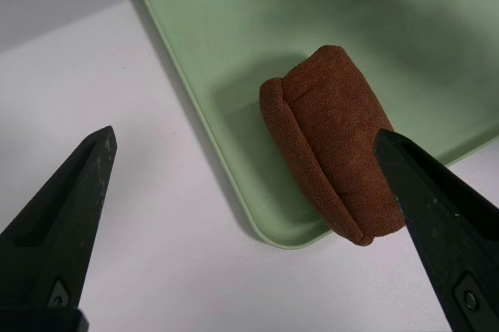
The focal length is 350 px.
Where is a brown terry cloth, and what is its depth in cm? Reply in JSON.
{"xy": [323, 113], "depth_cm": 21.4}
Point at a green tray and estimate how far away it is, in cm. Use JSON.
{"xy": [455, 48], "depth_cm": 30.1}
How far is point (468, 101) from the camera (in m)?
0.300
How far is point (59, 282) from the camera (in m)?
0.075
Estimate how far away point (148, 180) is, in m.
0.259
